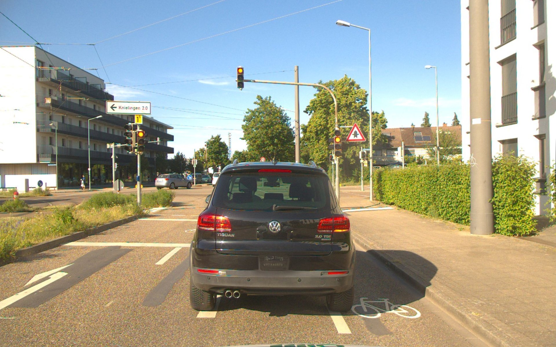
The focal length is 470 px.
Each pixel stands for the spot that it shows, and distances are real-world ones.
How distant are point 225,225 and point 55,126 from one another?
186 ft

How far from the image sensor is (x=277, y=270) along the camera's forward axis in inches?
182

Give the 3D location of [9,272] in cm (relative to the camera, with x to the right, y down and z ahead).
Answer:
(-415, 148, 712)

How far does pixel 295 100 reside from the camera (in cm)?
5173

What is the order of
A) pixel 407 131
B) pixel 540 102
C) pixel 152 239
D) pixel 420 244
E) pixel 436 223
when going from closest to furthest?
1. pixel 420 244
2. pixel 152 239
3. pixel 436 223
4. pixel 540 102
5. pixel 407 131

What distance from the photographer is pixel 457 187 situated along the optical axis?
1302cm

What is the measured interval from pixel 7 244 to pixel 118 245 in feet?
7.70

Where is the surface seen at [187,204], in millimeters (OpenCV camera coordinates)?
(-4715, 1615, 23183)

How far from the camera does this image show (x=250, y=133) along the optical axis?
69340mm

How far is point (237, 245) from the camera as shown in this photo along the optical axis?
15.2ft

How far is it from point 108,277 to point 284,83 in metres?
13.9

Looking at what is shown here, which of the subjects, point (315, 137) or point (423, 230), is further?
point (315, 137)

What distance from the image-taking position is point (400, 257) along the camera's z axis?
8.20 metres

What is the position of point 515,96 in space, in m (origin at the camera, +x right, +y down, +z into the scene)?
(8.41, -2.55, 16.89)

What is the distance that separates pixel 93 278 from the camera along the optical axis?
682cm

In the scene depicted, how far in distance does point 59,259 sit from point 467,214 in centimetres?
1011

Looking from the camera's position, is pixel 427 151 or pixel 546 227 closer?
pixel 546 227

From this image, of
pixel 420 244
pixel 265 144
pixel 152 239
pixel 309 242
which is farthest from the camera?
pixel 265 144

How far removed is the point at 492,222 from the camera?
1072 cm

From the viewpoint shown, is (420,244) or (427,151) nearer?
(420,244)

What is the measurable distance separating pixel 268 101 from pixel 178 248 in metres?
60.3

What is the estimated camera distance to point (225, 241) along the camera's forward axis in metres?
4.67

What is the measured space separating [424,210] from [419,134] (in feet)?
202
